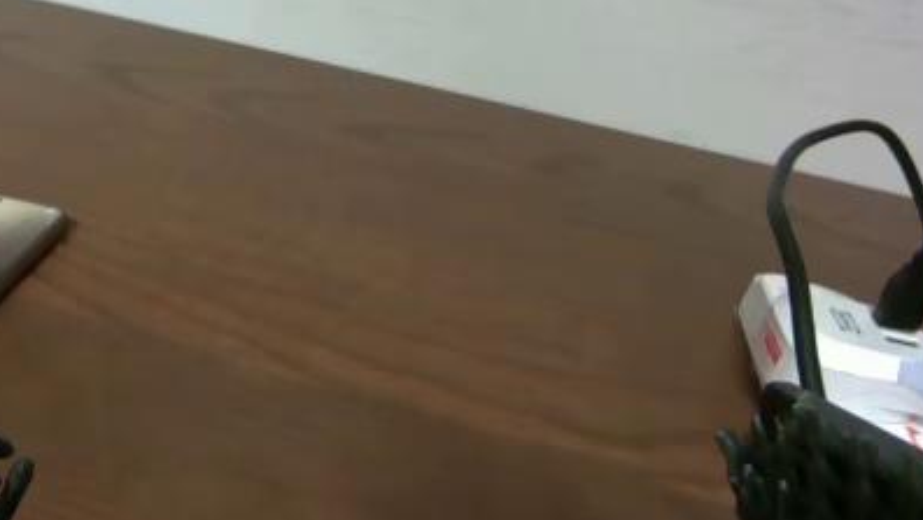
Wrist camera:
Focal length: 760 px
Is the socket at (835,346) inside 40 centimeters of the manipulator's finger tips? Yep.
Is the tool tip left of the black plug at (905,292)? Yep.
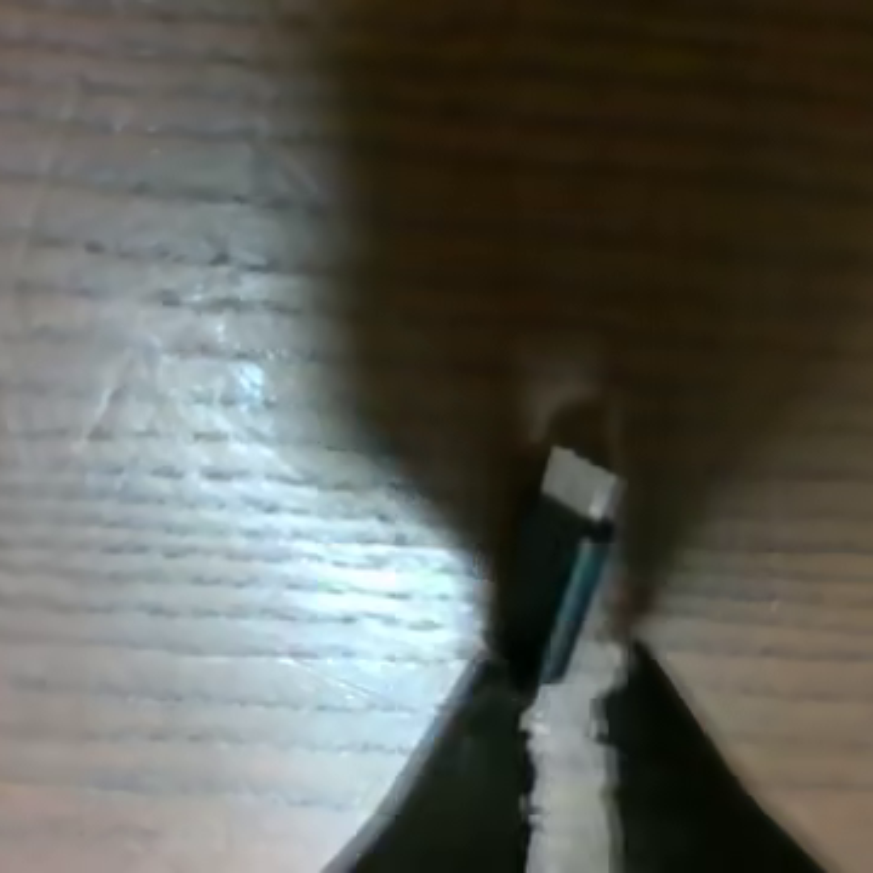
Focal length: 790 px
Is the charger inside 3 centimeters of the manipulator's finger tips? Yep.
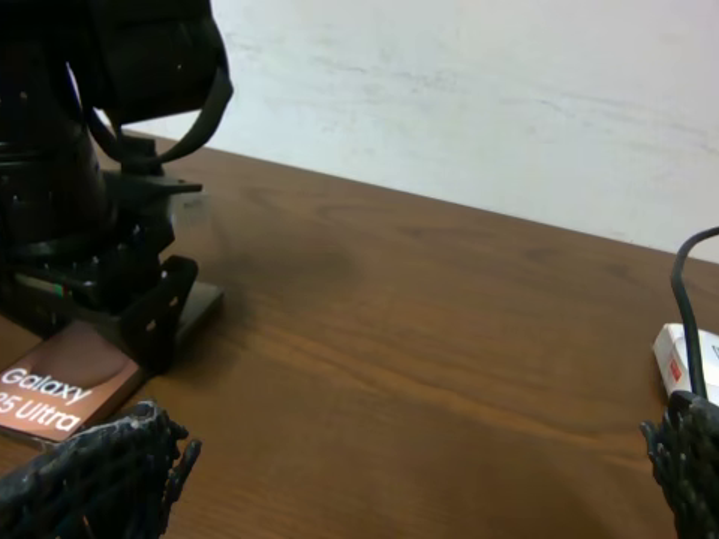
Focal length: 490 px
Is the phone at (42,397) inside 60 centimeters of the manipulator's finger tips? Yep.
